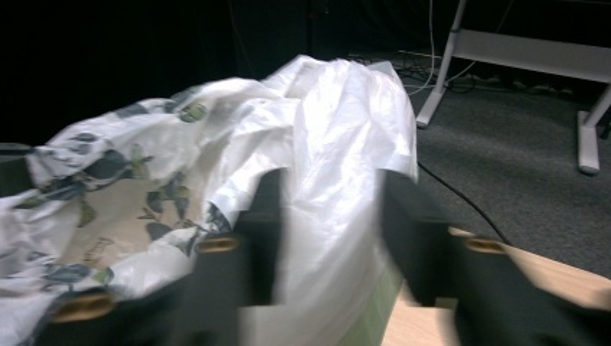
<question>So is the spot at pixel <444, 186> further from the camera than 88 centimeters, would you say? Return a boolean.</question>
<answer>true</answer>
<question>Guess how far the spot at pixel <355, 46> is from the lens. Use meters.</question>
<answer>The camera is 2.188 meters from the spot at pixel <355, 46>.</answer>
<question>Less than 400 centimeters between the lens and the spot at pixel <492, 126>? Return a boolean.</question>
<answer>true</answer>
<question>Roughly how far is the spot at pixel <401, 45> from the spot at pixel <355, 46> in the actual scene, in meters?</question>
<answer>~0.316 meters</answer>
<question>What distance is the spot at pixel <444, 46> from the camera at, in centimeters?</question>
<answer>About 185.1 centimeters.</answer>
